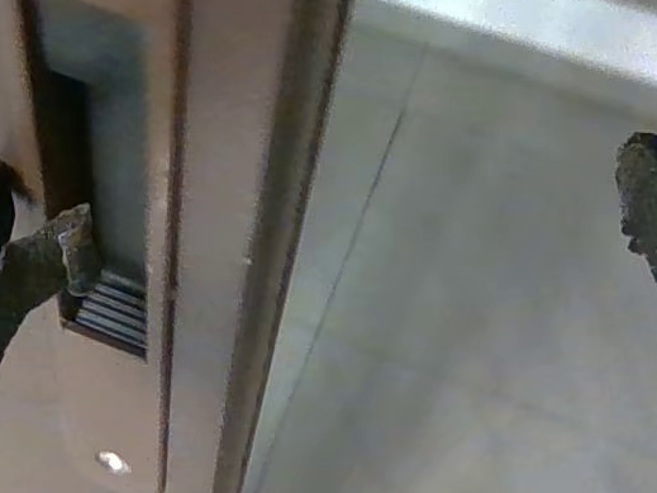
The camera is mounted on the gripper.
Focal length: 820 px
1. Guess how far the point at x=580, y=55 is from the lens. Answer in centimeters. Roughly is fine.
Around 174 centimeters.
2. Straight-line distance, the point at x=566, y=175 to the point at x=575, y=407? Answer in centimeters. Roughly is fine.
Just about 48 centimeters.
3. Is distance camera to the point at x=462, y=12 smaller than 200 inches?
yes
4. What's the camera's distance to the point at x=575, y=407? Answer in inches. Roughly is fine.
About 52 inches.
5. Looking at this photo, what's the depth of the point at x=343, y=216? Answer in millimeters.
Roughly 1458 millimeters.
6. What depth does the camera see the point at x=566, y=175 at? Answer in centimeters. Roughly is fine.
That's 160 centimeters.
